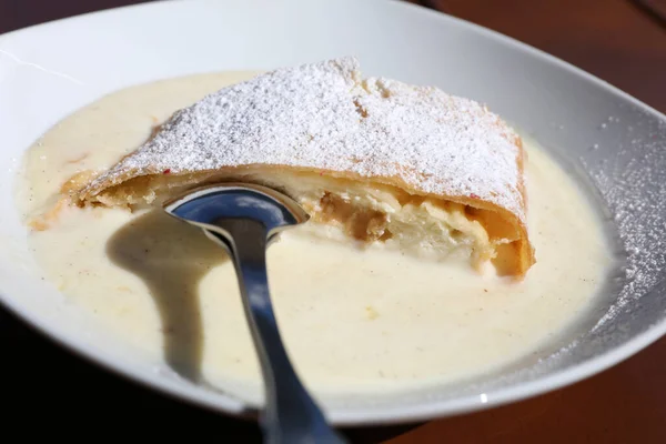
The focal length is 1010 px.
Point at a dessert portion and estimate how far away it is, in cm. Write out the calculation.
Position in the image: (343, 161)
Edge pixels: (73, 178), (523, 184)
Size in the image = sqrt((523 - 73)**2 + (184 - 178)**2) = 450 px
Actual size ~ 12.3 cm
Distance from the camera = focal length * actual size / size in the image = 1010 * 12.3 / 450 = 27.6 cm
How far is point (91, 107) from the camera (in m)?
0.319
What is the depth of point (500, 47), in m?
0.367
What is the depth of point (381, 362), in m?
0.241
